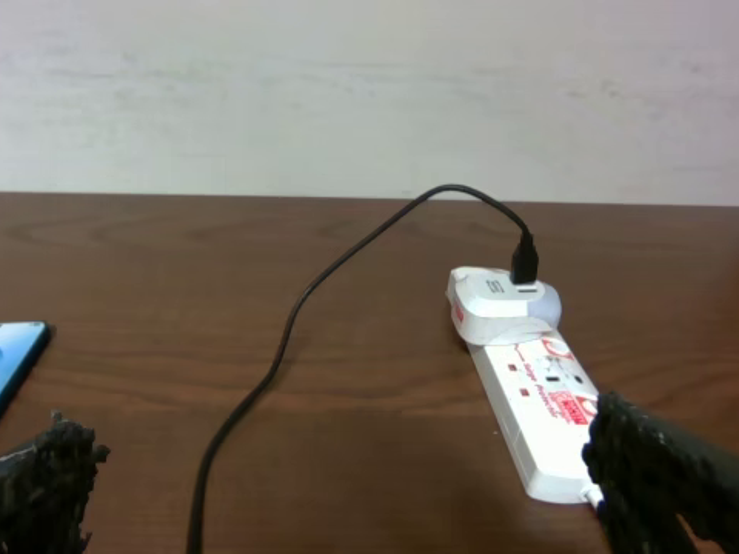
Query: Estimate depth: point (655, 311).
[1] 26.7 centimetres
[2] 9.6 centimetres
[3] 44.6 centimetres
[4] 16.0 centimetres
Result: 3
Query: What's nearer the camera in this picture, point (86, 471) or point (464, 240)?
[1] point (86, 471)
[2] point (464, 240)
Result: 1
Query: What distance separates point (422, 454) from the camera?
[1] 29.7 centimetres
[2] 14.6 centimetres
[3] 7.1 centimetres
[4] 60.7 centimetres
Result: 1
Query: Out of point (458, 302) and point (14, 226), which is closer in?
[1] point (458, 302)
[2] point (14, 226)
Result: 1
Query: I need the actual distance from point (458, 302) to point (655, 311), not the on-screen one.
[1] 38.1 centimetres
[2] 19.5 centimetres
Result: 2
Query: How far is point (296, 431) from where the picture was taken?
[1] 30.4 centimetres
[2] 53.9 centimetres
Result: 1
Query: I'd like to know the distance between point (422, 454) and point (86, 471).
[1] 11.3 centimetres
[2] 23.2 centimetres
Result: 2
